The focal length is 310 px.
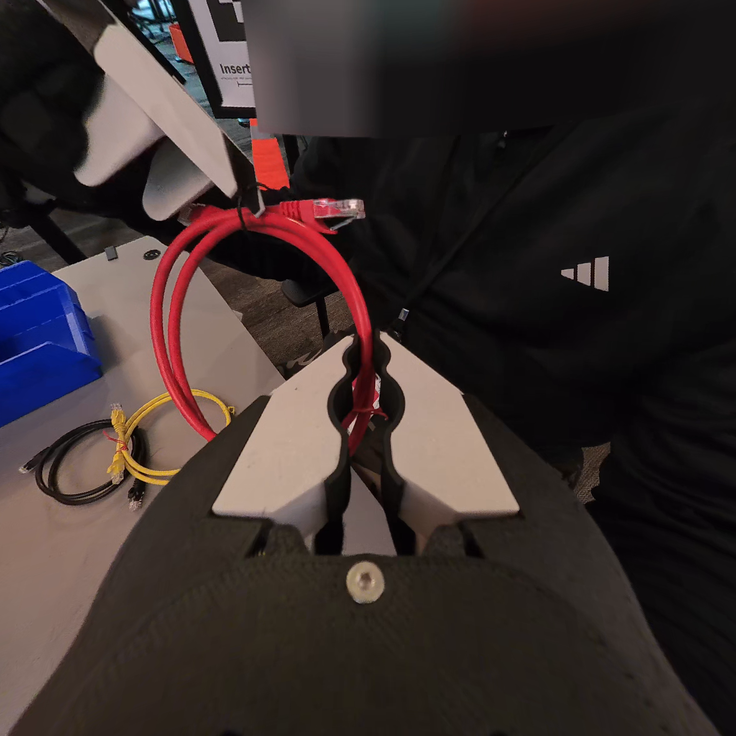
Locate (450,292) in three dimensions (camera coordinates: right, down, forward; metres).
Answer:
(0.085, -0.078, 0.319)

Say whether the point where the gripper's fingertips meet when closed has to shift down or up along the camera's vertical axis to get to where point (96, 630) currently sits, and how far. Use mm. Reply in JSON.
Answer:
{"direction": "down", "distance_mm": 56}

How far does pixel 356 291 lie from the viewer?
0.132m

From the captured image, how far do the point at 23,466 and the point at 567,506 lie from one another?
610mm

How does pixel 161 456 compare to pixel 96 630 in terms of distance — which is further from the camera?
pixel 161 456

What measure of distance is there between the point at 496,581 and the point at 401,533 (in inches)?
14.23

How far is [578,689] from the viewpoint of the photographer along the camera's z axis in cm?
3.9

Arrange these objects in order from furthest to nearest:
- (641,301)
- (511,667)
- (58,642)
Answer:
(58,642), (641,301), (511,667)

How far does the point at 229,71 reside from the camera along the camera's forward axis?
1.588ft

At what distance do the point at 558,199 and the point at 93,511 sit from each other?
599 mm

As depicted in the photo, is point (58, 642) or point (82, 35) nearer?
point (82, 35)

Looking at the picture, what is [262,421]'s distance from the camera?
0.280 ft

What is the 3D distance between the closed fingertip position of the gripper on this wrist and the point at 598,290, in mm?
201

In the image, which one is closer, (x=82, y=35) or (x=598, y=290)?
(x=82, y=35)

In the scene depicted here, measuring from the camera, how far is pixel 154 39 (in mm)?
4158

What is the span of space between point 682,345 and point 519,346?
11.0 centimetres

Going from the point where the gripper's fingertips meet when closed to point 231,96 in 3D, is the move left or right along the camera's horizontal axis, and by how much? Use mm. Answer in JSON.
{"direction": "left", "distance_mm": 226}

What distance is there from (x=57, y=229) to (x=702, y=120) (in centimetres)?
213.5

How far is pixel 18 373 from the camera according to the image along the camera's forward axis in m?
0.405

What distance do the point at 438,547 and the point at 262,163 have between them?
1964 mm

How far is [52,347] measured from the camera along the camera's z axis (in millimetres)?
408

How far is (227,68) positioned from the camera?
18.96 inches

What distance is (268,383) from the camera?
0.484 meters

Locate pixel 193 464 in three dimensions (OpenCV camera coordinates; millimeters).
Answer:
(-41, 23, 73)

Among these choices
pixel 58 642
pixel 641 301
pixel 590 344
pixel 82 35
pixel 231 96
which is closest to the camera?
pixel 82 35

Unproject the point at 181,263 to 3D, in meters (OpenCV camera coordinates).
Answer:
(-0.387, -0.216, 0.639)

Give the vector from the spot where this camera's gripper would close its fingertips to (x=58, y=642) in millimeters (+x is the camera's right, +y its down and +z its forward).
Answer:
(-321, 301, 169)
